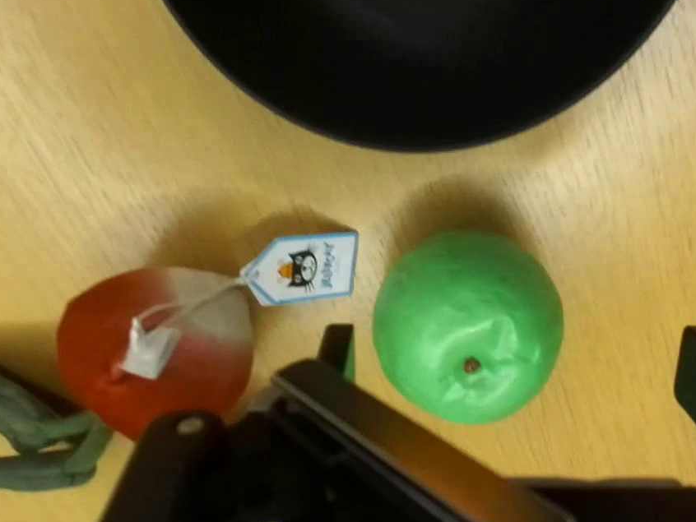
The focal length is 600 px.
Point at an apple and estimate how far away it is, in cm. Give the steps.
Location: (470, 309)
Edges: (390, 272), (546, 380)
Size in the image = sqrt((546 - 390)^2 + (380 - 272)^2) = 190 px
True size: about 7.4 cm
Depth = focal length * true size / size in the image = 600 * 7.4 / 190 = 23.4 cm
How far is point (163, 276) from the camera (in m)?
0.259
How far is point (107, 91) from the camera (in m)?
0.263
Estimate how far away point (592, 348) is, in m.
0.294
